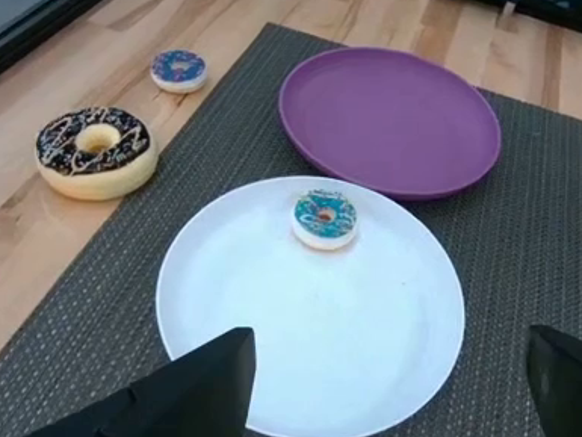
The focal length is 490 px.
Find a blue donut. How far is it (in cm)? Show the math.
Position in the image: (176, 65)
Edges: (151, 66), (204, 66)
Apparent size = 204 - 151 = 53 px
True size ≈ 4.6 cm
Distance = focal length · true size / apparent size = 490 · 4.6 / 53 = 42.5 cm
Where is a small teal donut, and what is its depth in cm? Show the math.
Position in the image: (324, 213)
Edges: (295, 213), (356, 213)
Apparent size = 356 - 295 = 61 px
True size ≈ 4.4 cm
Distance = focal length · true size / apparent size = 490 · 4.4 / 61 = 35.3 cm
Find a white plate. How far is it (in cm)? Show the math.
Position in the image: (351, 312)
Edges: (204, 207), (423, 404)
Apparent size = √((423 - 204)² + (404 - 207)²) = 295 px
True size ≈ 19.4 cm
Distance = focal length · true size / apparent size = 490 · 19.4 / 295 = 32.2 cm
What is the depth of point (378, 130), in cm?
44.5
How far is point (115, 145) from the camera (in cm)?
35.3
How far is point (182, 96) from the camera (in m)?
0.438
